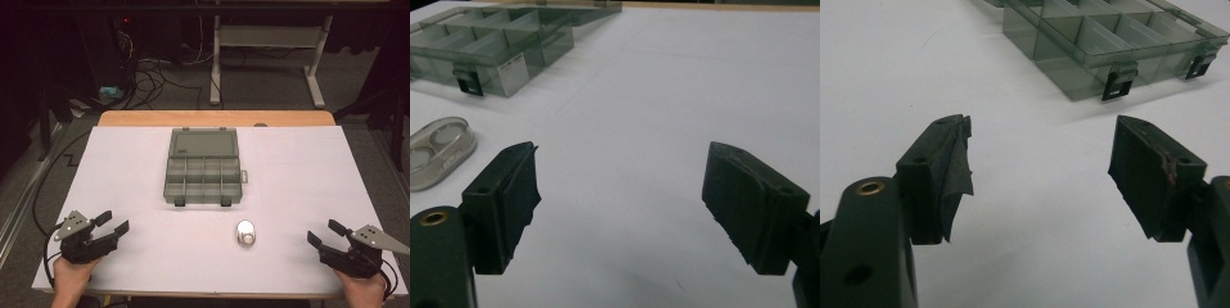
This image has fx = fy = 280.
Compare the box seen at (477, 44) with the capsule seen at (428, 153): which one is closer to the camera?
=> The capsule
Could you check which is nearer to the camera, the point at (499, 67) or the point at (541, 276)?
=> The point at (541, 276)
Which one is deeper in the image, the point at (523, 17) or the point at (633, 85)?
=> The point at (523, 17)
